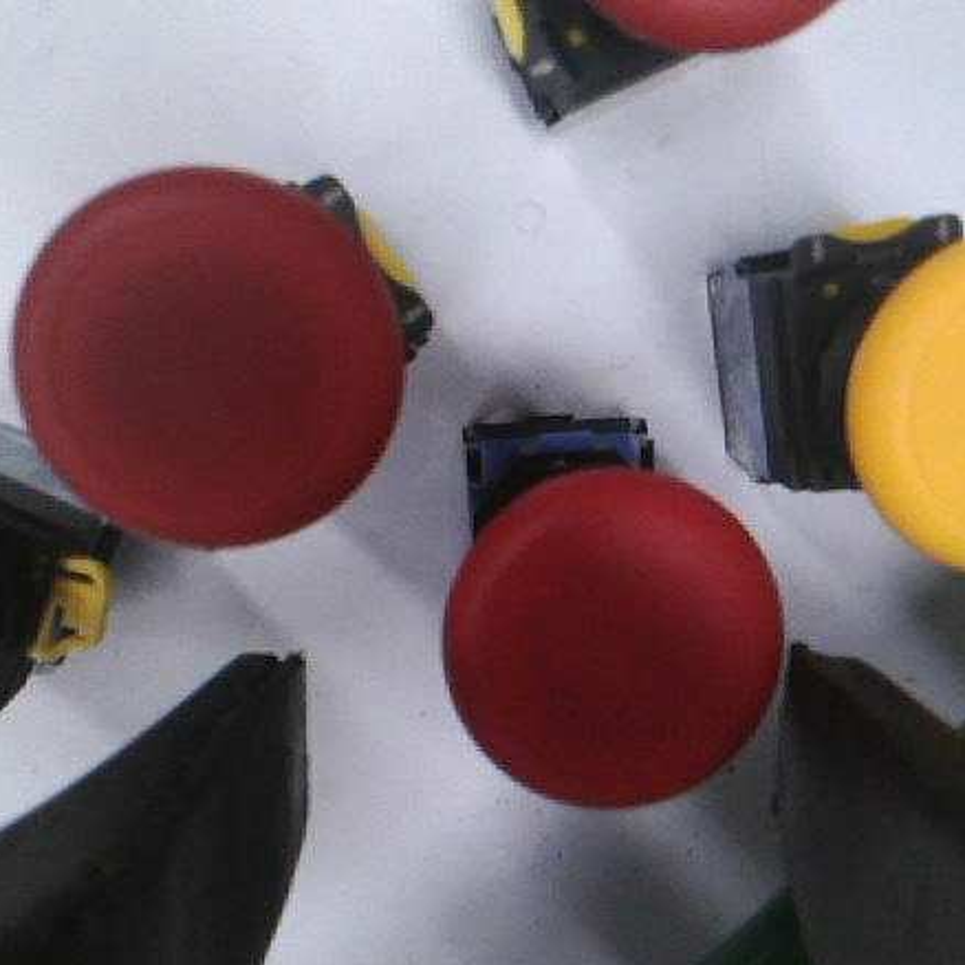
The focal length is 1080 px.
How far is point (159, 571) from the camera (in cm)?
18.7
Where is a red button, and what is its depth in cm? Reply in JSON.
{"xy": [613, 626], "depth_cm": 11.8}
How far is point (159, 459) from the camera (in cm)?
10.9
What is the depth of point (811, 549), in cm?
20.0
